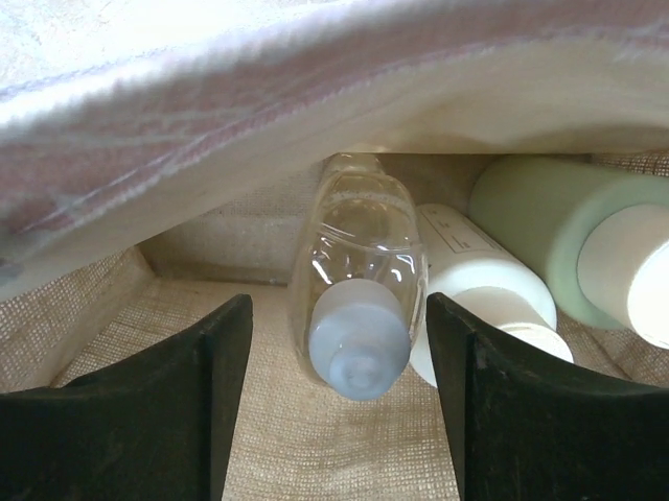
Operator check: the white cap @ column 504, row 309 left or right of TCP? From what I can see, right.
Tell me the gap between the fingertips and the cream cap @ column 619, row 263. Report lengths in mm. About 103 mm straight-line.
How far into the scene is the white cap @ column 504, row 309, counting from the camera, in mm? I'd estimate 155 mm.
